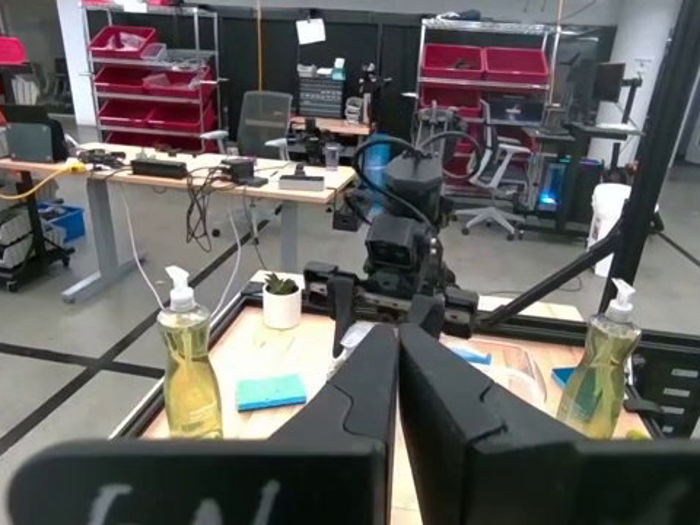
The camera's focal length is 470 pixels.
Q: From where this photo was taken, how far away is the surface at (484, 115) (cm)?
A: roughly 419.0 cm
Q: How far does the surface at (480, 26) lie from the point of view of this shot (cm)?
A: roughly 422.7 cm
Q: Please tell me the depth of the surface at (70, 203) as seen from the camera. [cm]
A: roughly 356.6 cm
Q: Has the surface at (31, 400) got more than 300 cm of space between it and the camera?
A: no
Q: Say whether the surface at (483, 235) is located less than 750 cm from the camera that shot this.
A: yes
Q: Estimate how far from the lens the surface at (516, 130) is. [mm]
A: roughly 4158 mm
